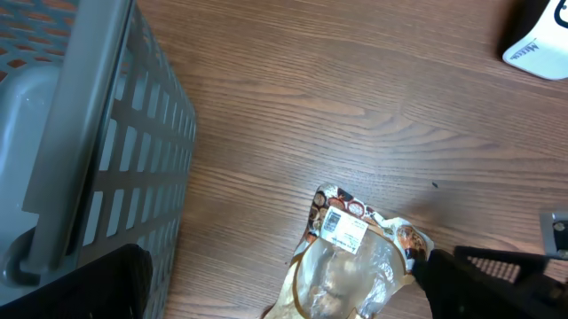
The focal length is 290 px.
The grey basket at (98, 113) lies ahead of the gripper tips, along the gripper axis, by 35 millimeters.
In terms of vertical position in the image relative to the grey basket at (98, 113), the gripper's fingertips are further down.
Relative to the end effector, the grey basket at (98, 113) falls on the left.
